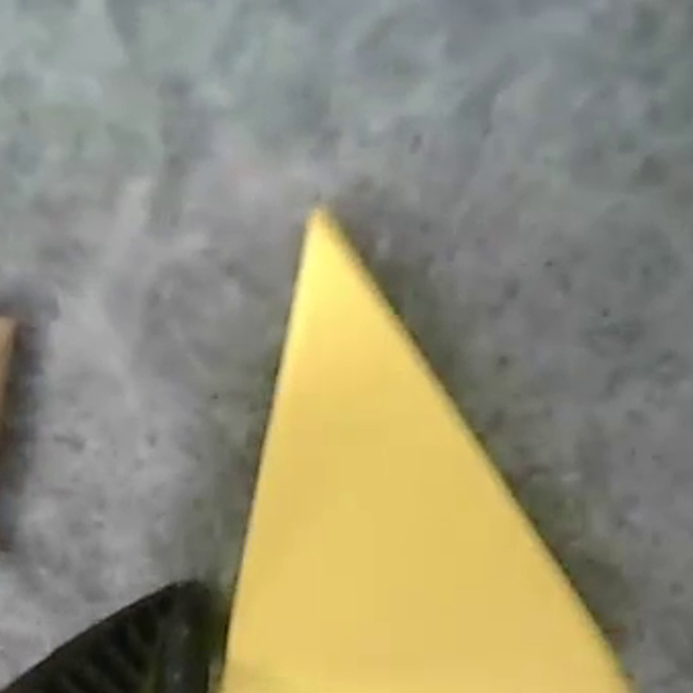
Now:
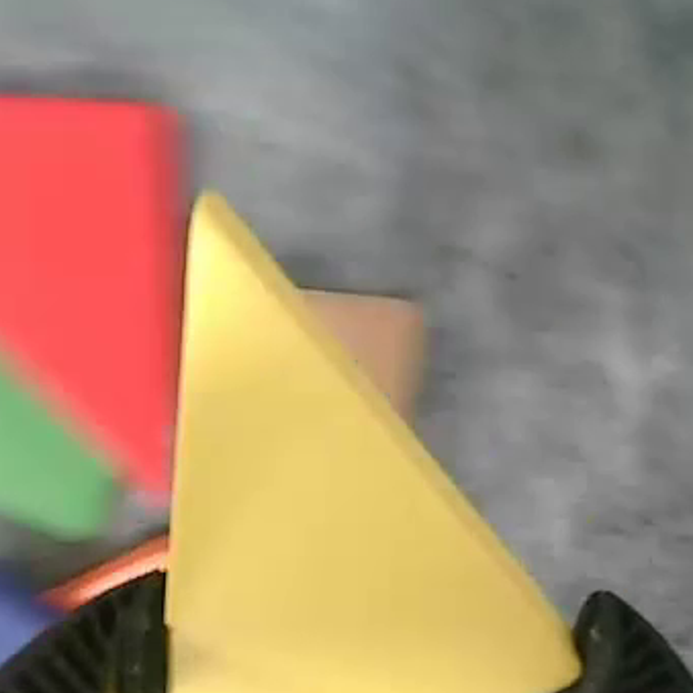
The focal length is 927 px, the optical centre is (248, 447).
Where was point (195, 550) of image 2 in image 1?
moved
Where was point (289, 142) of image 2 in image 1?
out of view
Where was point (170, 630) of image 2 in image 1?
moved
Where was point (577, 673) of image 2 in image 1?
on the gripper
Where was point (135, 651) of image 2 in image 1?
on the gripper
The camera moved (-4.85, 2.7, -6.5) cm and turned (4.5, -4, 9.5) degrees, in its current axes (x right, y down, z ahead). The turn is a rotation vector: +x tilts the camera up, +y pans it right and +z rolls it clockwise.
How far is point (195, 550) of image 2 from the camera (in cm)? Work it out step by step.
Same point in image 1: it moved, so can't triangulate
Estimated depth ≈ 11.1 cm
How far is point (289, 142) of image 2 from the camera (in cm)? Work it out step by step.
Same point in image 1: out of view, so can't triangulate
Estimated depth ≈ 15.9 cm
